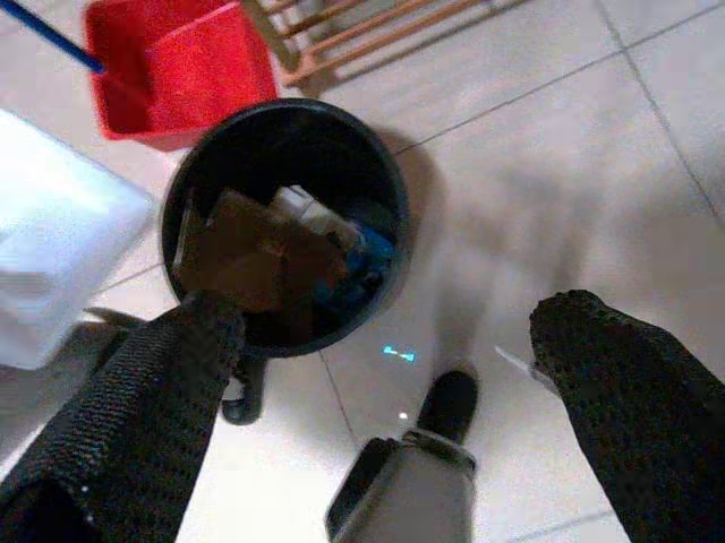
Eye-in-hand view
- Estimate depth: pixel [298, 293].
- 577mm
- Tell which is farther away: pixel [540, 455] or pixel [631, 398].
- pixel [540, 455]
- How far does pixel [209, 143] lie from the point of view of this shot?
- 492mm
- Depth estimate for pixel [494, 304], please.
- 628mm
